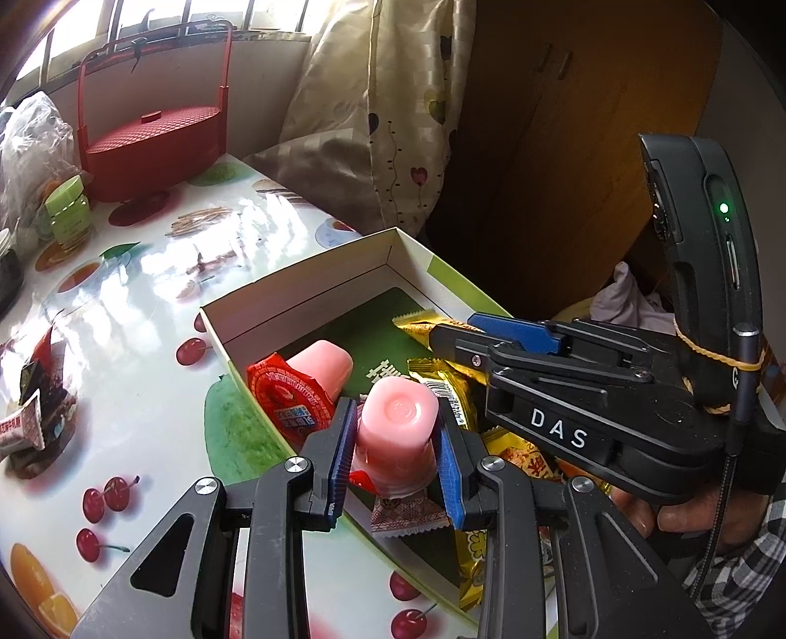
<question>Should a rope on the red basket located at (159, 149) be pulled rightwards to centre it in the frame?</question>
<answer>yes</answer>
<question>Does the part of the red basket located at (159, 149) lie within pixel columns 0 to width / 2?</question>
<answer>yes</answer>
